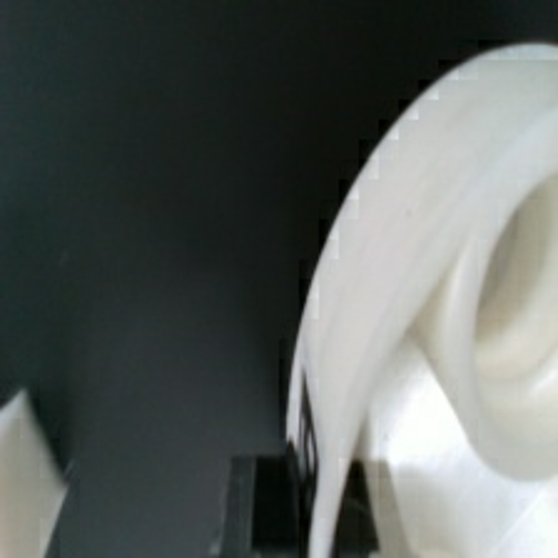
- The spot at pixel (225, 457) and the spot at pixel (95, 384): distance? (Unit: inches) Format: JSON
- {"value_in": 1.5}
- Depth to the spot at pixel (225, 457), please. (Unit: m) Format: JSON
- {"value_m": 0.121}
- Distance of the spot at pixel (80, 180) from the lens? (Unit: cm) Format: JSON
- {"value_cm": 10.2}
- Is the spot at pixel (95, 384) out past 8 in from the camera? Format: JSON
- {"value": false}
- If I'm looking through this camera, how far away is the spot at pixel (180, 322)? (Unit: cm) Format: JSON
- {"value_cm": 11.2}
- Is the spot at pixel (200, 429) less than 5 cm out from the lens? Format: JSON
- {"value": false}
